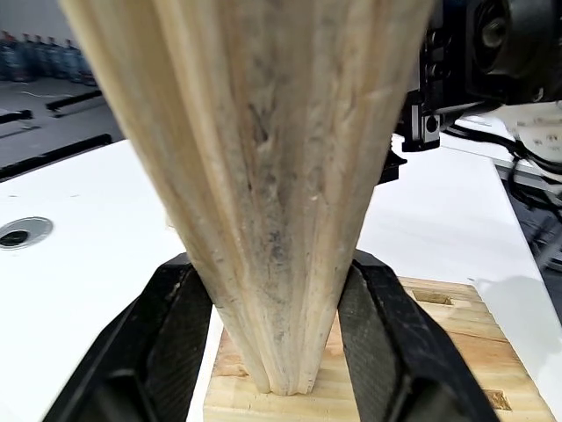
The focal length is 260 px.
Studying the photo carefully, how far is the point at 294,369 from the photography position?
11.1cm

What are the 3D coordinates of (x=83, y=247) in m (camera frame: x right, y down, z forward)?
(-0.213, 0.019, 0.288)

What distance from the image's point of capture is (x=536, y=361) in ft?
0.802

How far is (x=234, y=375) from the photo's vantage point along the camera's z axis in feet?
0.456

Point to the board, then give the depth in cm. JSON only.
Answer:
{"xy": [483, 352], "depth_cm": 17.2}

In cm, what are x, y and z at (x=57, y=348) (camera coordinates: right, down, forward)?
(-17.4, 9.2, 20.7)

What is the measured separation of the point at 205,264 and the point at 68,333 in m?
0.228

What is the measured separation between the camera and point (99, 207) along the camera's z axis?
1.115 ft

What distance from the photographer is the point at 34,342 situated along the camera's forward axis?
0.208 meters

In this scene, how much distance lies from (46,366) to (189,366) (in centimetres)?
20.9

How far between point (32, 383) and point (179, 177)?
23.9cm

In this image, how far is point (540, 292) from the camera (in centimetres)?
31.5

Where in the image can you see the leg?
(262,175)

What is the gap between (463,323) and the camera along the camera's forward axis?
189 mm

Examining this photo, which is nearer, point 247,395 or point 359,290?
point 359,290

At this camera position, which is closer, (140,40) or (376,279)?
(140,40)

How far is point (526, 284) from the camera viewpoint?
32.3 centimetres

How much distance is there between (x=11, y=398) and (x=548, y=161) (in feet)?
1.409

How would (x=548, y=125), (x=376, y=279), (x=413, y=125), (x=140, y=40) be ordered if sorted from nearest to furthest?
(x=140, y=40), (x=376, y=279), (x=413, y=125), (x=548, y=125)
